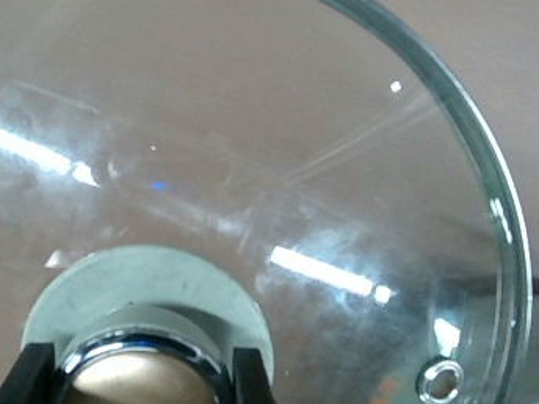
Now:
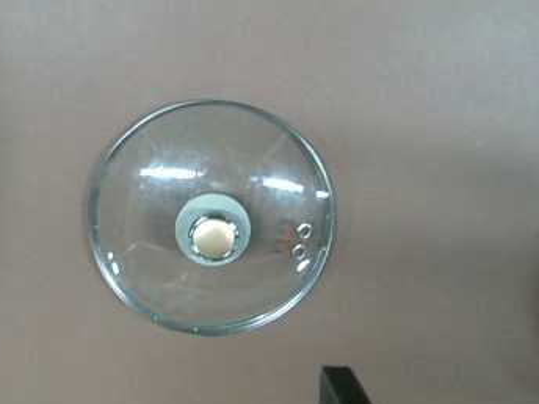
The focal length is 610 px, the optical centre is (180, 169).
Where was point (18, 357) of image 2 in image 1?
out of view
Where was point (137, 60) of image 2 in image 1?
out of view
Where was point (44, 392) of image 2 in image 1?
out of view
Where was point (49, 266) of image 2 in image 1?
out of view
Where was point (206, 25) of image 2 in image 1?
out of view
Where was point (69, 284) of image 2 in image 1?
out of view
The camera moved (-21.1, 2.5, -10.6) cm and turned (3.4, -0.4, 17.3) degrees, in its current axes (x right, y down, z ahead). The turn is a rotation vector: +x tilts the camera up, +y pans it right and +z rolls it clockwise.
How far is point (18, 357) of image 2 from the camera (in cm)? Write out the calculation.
Match in image 1: out of view, so can't triangulate
Depth ≈ 63.5 cm
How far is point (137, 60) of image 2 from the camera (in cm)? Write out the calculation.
Match in image 1: out of view, so can't triangulate
Depth ≈ 57.6 cm
